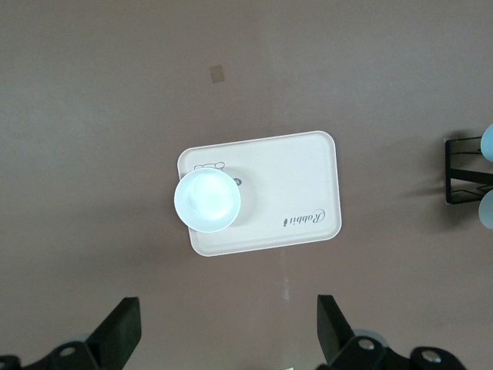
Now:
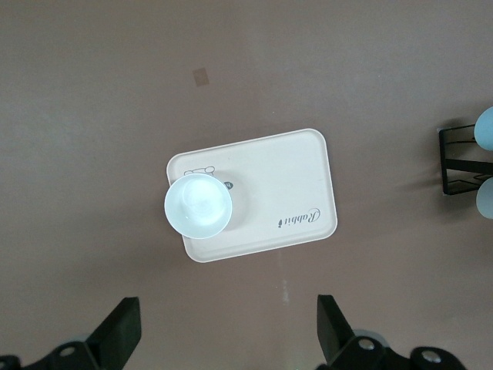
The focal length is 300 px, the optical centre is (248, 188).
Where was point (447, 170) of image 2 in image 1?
[451, 180]
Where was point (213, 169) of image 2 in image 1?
[223, 165]
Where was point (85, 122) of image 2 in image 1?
[100, 112]
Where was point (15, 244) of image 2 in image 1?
[23, 228]
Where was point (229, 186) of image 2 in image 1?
[238, 183]
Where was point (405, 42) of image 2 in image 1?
[418, 52]
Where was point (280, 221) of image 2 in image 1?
[286, 220]
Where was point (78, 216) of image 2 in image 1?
[87, 203]
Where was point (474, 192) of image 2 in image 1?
[477, 202]
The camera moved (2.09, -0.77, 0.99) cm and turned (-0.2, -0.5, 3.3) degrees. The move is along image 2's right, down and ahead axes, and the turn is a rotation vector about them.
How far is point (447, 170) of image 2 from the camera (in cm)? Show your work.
Match in image 1: (451, 180)
Lens distortion: small
Corrected for the turn = (451, 180) rotated by (0.2, 0.5, -3.3) degrees = (454, 167)
Shift in x = 454 - 447 = 7 px, too small to triangulate
Estimated depth ≈ 58.5 cm
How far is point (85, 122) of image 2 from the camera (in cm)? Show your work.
Match in image 1: (100, 112)
Lens distortion: small
Corrected for the turn = (100, 112) rotated by (0.2, 0.5, -3.3) degrees = (99, 120)
Shift in x = 99 - 85 = 14 px
Pixels from centre = 99 - 248 = -149 px
Depth = (focal length × move right - pixels from centre × move ahead) / shift = (300 × 2.09 - (-149) × 0.99) / 14 = (627 - (-147.51)) / 14 = 774.51 / 14 = 55.3 cm
